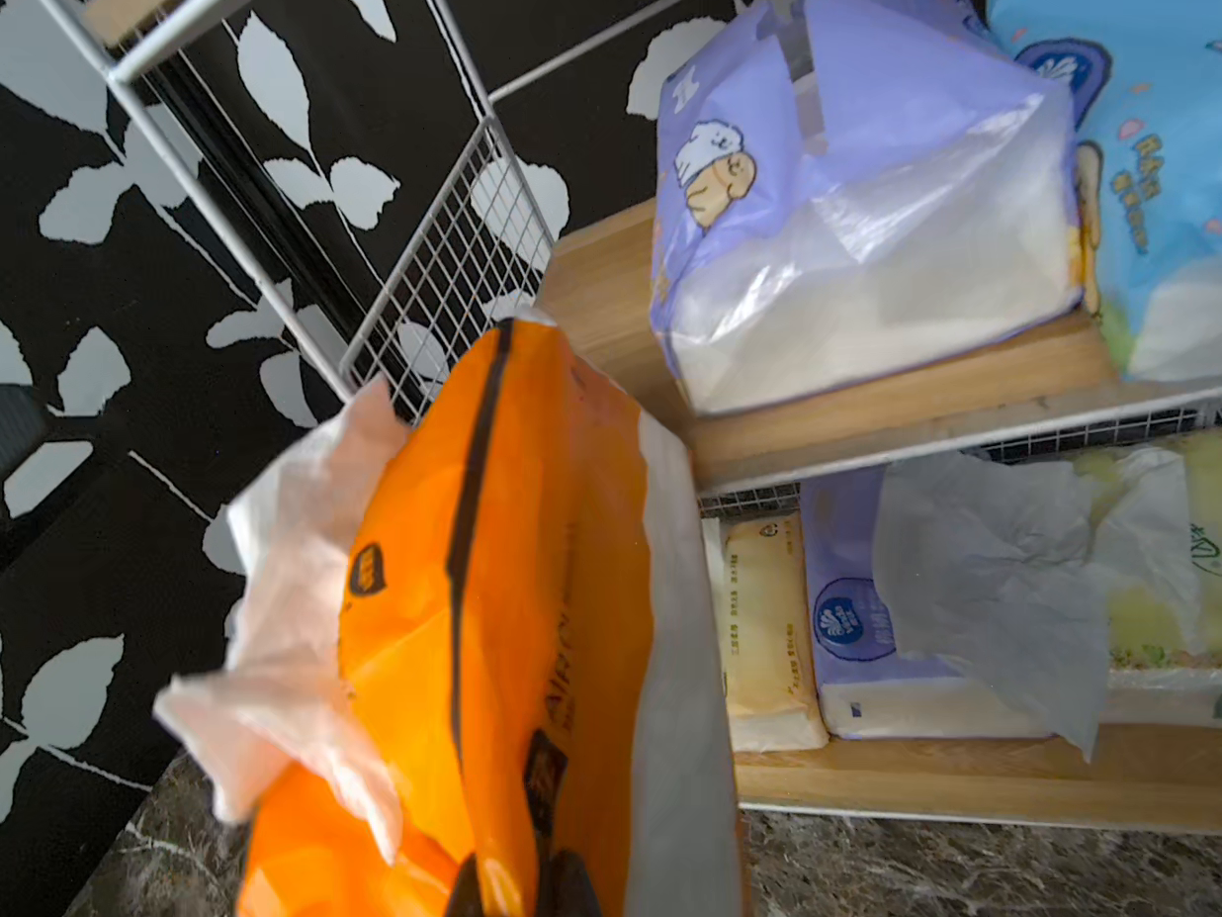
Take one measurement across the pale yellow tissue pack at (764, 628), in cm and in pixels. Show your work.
Real size ≈ 12.4 cm
Endpoints: (750, 521), (780, 750)
Size in pixels = √((780 − 750)² + (750 − 521)²) = 231 px
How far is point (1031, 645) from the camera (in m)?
0.289
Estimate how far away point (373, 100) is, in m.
0.553
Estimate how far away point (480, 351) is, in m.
0.139
